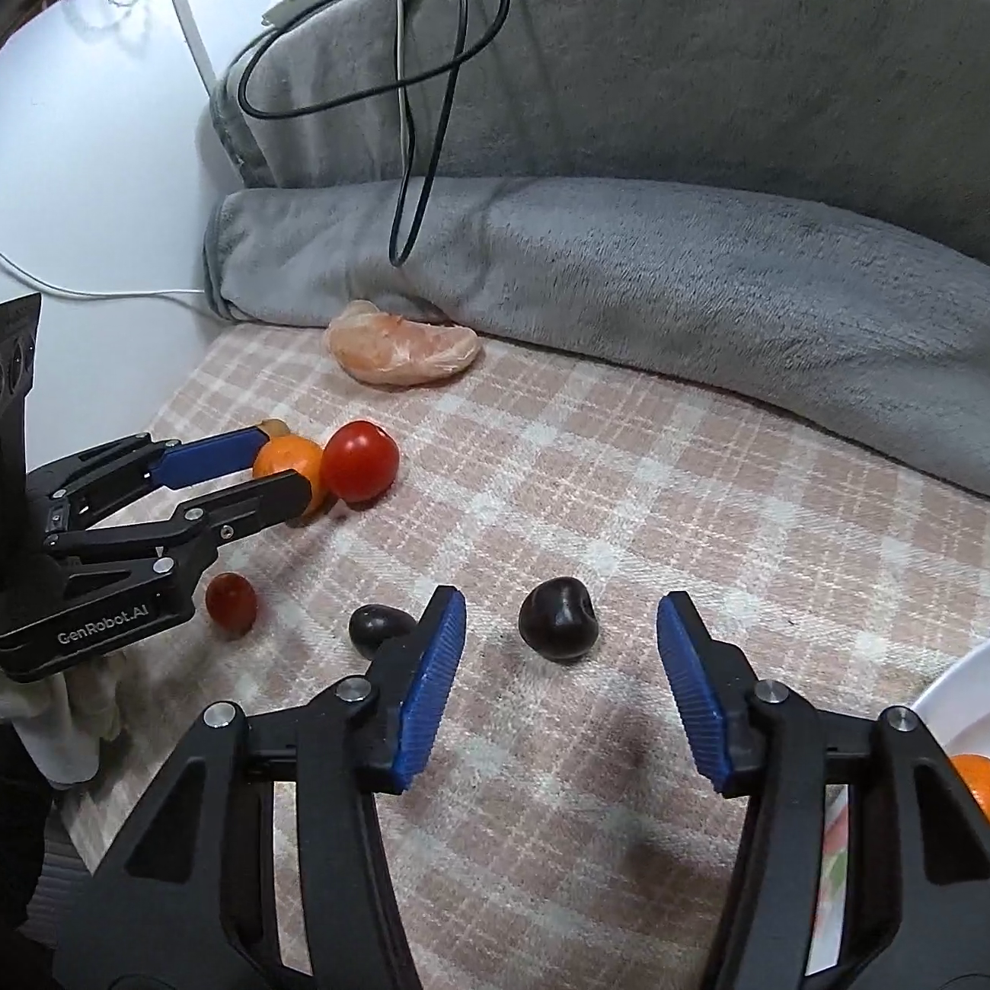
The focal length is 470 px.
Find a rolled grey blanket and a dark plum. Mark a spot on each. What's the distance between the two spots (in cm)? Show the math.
Rolled grey blanket: pixel (706, 290), depth: about 15.6 cm
Dark plum: pixel (557, 622), depth: about 13.0 cm
Difference in the image plane: about 12.3 cm
Depth difference = 15.6 - 13.0 = 2.6 cm
Straight-line distance = sqrt(difference in the image plane^2 + depth difference^2) = sqrt(12.3^2 + 2.6^2) = 12.6 cm
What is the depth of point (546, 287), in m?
0.190
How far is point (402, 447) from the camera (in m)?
0.199
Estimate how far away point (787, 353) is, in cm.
15.3
